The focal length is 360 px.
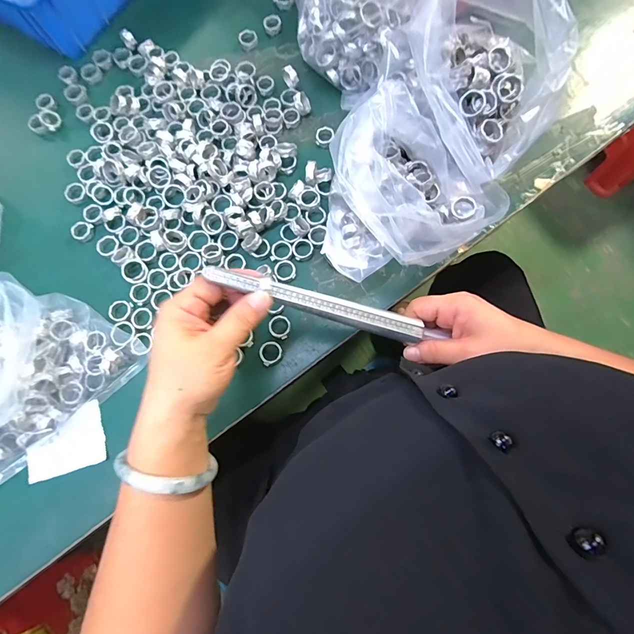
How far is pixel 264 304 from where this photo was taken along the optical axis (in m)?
0.255

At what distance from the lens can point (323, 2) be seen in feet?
1.194

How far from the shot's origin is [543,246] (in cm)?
110.2

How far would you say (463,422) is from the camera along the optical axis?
18.6 centimetres

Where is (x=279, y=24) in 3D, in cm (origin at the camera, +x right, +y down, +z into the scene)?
(-4.4, -34.6, 42.1)

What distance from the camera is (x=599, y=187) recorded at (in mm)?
1132

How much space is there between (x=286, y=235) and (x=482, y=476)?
0.270 m

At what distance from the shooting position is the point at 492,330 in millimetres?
281

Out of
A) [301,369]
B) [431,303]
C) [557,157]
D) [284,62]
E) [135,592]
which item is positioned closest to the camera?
[135,592]

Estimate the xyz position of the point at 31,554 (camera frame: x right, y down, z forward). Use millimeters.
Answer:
(-251, 209, 313)

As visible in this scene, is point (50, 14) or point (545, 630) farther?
point (50, 14)

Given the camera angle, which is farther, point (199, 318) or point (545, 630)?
point (199, 318)

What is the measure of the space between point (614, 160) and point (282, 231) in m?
1.206

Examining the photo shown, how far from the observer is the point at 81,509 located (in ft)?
1.052

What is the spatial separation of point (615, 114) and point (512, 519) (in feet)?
1.482

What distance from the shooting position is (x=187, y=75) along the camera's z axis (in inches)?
15.87

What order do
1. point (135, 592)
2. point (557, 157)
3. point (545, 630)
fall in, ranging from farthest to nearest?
point (557, 157) > point (135, 592) > point (545, 630)

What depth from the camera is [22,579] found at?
1.018 ft

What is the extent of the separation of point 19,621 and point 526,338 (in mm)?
1062

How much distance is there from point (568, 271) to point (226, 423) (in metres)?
1.157

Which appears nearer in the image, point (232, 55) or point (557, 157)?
point (557, 157)

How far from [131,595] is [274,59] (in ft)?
1.691

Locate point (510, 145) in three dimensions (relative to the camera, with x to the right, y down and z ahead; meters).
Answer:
(0.159, -0.141, 0.294)
